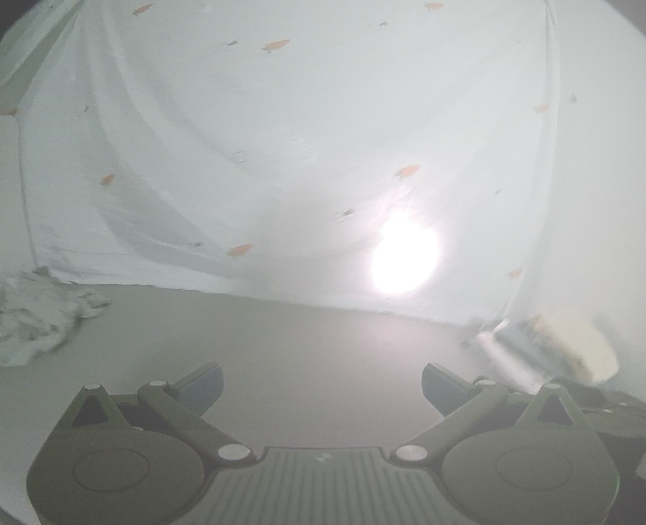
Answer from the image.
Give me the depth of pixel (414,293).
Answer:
876 mm
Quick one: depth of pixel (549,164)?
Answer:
710 mm
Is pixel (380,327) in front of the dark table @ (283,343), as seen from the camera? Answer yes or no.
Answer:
No
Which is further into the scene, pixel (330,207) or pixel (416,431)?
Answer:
Pixel (330,207)
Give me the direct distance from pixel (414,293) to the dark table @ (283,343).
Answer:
431 mm
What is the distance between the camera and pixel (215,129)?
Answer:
633 mm
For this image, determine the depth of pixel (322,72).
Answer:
596 mm
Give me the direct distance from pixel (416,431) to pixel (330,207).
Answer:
549 mm
